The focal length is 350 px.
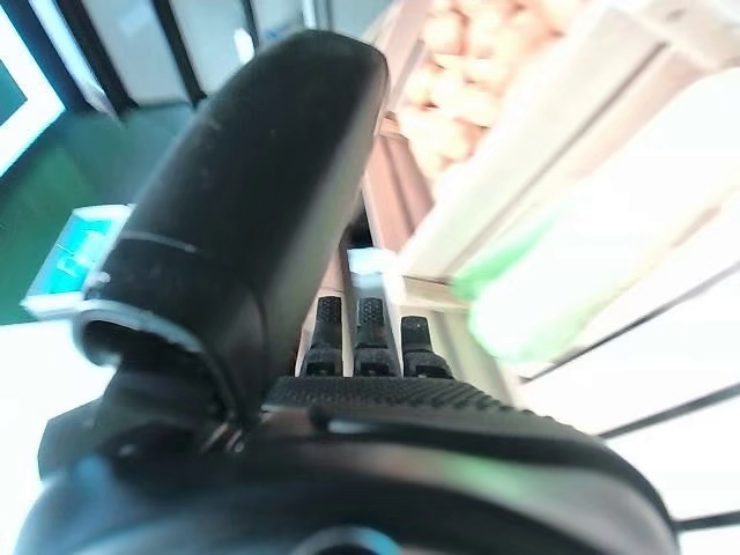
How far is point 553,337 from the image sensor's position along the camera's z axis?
0.350 m

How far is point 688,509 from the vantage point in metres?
0.247

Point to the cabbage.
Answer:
(602, 253)

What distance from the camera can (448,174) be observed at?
1.581 feet
